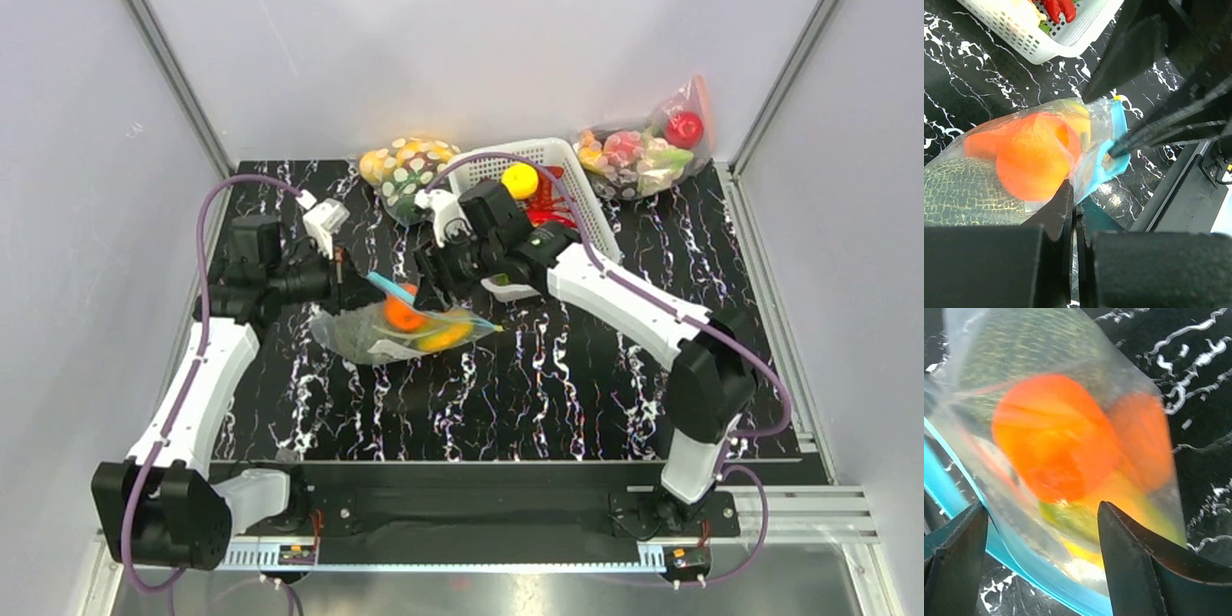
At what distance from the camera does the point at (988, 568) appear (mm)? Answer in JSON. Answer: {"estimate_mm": 369}
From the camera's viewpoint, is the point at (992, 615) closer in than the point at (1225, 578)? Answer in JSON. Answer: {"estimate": false}
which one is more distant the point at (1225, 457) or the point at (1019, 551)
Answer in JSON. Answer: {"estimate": "point at (1225, 457)"}
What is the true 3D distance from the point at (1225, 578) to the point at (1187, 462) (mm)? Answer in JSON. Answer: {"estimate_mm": 260}
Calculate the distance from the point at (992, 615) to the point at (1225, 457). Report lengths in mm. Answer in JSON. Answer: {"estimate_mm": 300}
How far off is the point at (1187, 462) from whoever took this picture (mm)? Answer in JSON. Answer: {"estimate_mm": 314}
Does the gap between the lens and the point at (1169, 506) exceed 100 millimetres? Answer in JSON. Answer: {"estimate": true}
